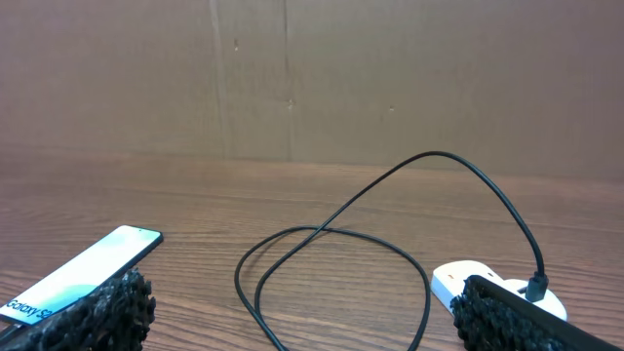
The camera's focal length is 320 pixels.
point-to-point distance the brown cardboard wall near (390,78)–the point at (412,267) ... 0.337 m
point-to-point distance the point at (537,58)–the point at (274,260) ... 0.512 m
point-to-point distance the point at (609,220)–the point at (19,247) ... 0.811 m
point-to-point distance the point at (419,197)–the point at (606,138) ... 0.335 m
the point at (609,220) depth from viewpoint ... 0.442 m
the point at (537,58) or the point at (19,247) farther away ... the point at (537,58)
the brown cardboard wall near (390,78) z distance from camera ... 0.557 m
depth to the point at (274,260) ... 0.384 m
